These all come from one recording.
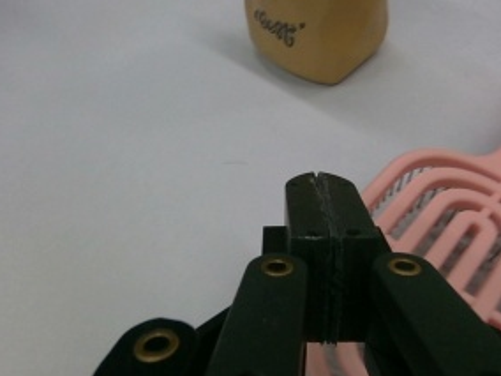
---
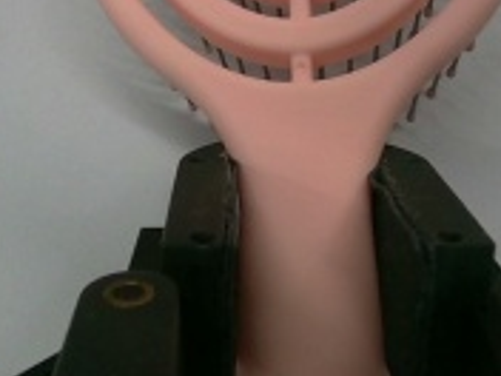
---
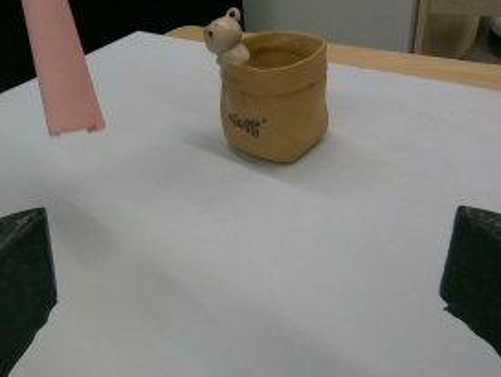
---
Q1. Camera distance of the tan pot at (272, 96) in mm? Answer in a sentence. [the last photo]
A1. The estimated depth of the tan pot at (272, 96) from the camera is 274 millimetres.

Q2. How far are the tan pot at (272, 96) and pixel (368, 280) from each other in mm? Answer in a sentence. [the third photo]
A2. The distance from the tan pot at (272, 96) to pixel (368, 280) is 133 millimetres.

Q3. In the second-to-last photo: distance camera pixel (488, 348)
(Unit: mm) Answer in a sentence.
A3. The depth of pixel (488, 348) is 68 millimetres.

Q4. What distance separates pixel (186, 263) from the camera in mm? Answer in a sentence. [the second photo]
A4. The distance between the lens and pixel (186, 263) is 69 millimetres.

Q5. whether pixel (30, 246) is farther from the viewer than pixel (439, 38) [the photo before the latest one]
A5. Yep

